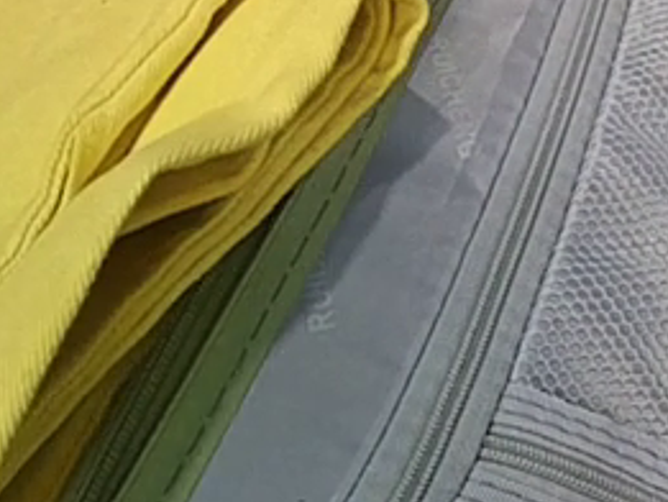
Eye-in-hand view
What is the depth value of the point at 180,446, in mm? 189 millimetres
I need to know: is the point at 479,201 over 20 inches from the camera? no
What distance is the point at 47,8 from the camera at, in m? 0.279 metres
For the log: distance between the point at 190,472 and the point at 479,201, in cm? 10.5 centimetres
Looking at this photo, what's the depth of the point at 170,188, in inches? 6.8 inches
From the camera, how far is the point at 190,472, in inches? 7.6 inches
